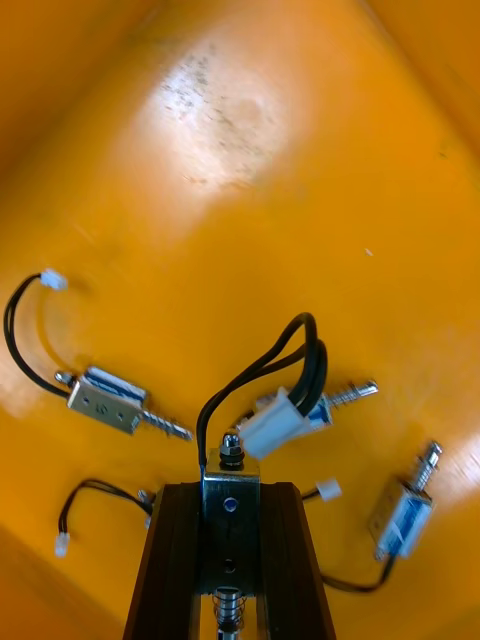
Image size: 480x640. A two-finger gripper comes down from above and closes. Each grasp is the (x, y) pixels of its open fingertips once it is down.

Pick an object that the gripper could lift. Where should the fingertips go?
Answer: [[352, 508], [422, 534]]

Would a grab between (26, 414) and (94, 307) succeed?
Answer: No

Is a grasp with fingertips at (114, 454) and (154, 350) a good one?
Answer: Yes

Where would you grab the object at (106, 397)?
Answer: [[119, 438], [152, 371]]

